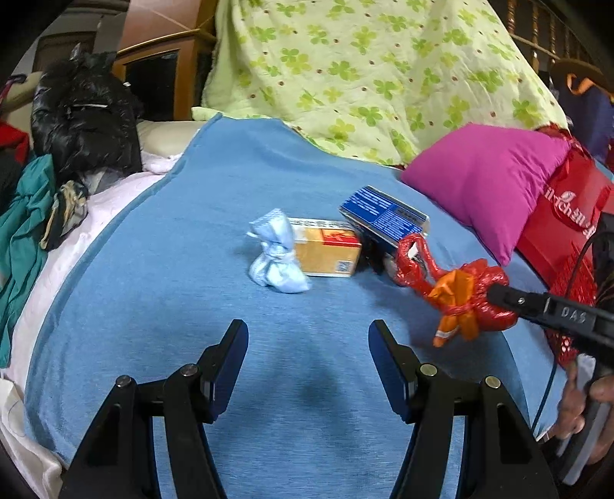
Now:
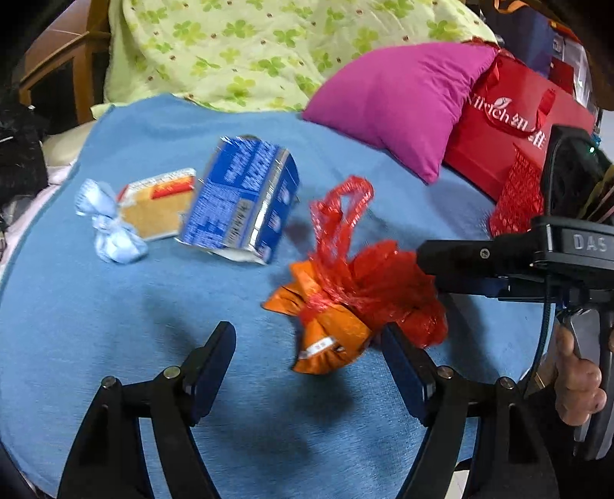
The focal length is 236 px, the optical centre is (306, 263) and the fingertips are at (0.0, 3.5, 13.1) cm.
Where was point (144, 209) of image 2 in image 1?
[311, 249]
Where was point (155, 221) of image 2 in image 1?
[314, 260]
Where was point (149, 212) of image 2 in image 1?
[314, 252]
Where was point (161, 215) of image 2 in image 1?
[322, 258]
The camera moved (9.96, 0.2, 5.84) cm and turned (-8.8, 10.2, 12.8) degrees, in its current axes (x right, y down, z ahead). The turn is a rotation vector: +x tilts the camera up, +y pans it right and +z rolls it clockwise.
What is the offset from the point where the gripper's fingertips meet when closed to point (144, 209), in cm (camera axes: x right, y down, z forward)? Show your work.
Same point in image 1: (311, 249)
Lens distortion: too large to triangulate
Estimated depth ≈ 16.7 cm
Right of the camera ≈ -14.2 cm
Down from the camera ≈ -4.7 cm
From the fingertips = (right, down, depth) - fingertips = (-14.2, -4.7, 16.7) - (0.0, 3.5, 13.1) = (-14.2, -8.2, 3.6) cm
Would the fingertips close on that exact spot? no
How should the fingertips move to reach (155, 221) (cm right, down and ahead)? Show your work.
Same point in image 1: (314, 260)
Lens distortion: too large to triangulate
Estimated depth ≈ 18.0 cm
Right of the camera ≈ -13.7 cm
Down from the camera ≈ -3.8 cm
From the fingertips = (right, down, depth) - fingertips = (-13.7, -3.8, 18.0) - (0.0, 3.5, 13.1) = (-13.7, -7.3, 4.9) cm
Would the fingertips close on that exact spot? no
